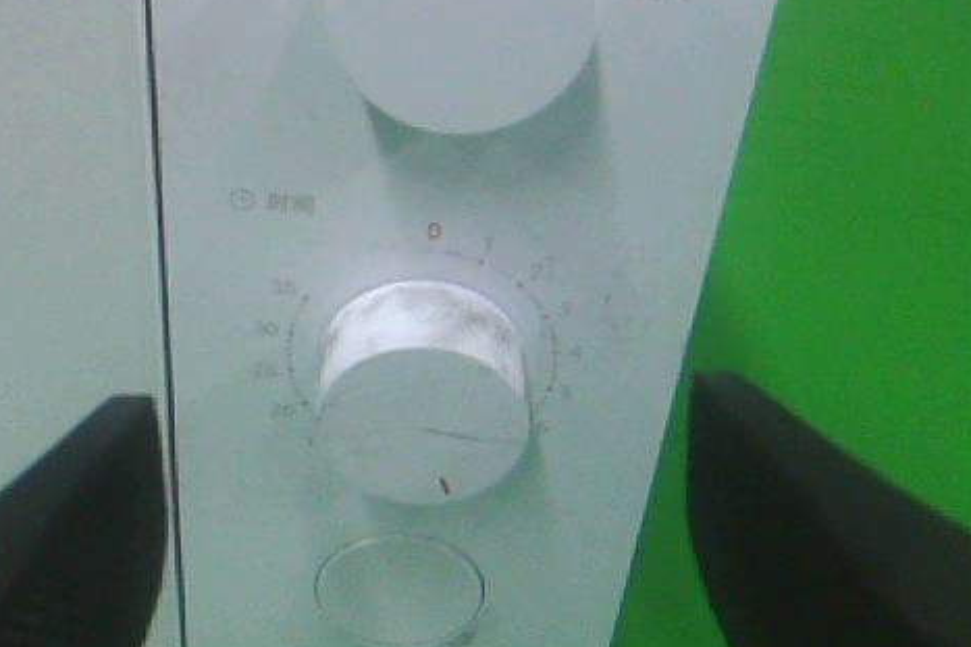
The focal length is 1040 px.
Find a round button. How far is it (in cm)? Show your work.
Position in the image: (400, 589)
Opposite edges: (315, 583), (482, 599)
Apparent size = √((482 − 315)² + (599 − 583)²) = 168 px
Physical size ≈ 3.5 cm
Depth = focal length × physical size ÷ apparent size = 1040 × 3.5 ÷ 168 = 21.7 cm
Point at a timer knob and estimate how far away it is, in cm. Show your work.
Position in the image: (423, 392)
Opposite edges: (423, 281), (423, 502)
Apparent size = 502 − 281 = 221 px
Physical size ≈ 3.9 cm
Depth = focal length × physical size ÷ apparent size = 1040 × 3.9 ÷ 221 = 18.4 cm
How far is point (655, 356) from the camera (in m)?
0.186
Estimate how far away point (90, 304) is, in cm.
18.3
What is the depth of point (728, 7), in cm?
15.4
